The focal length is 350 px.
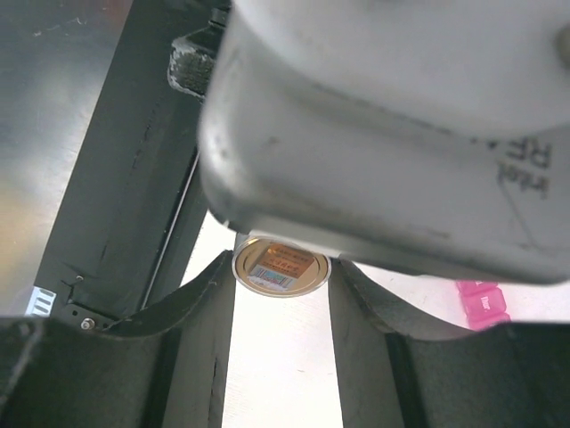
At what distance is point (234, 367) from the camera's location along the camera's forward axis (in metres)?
0.41

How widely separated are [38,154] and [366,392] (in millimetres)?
463

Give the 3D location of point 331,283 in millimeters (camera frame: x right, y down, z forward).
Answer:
(19, 26, 141)

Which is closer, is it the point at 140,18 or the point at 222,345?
the point at 222,345

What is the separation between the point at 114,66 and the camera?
39.6 cm

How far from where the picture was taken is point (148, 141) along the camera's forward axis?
397 millimetres

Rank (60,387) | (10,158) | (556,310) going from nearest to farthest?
(60,387) → (556,310) → (10,158)

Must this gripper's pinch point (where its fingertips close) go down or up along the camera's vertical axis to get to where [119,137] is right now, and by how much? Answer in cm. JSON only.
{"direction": "up", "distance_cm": 11.1}

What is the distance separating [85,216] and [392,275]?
1.185ft

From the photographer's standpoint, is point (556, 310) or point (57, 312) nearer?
point (556, 310)

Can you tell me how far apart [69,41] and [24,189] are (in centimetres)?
18.1

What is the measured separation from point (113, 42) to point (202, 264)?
0.901 feet

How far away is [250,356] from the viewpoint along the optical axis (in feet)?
1.32

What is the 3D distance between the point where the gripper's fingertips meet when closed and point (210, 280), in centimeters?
4.8

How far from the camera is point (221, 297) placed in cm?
11.1

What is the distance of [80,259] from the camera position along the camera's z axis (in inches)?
15.99

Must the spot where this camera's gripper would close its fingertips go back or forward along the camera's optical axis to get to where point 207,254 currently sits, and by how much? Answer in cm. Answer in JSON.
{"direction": "forward", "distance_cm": 25.3}

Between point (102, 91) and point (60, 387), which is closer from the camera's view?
point (60, 387)

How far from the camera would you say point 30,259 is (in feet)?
1.35

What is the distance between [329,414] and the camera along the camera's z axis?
0.40 meters

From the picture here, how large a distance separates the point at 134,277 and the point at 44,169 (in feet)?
0.54

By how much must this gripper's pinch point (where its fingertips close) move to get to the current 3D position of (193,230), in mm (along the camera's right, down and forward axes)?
(-106, -4, 253)

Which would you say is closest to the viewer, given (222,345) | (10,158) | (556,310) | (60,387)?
(60,387)

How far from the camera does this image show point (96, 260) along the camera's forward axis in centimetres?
40.5

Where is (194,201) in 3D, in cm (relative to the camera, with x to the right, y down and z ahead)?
(-10.6, -1.9, 40.2)

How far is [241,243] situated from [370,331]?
0.07m

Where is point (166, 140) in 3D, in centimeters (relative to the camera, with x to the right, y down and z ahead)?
(-13.7, -8.9, 39.7)
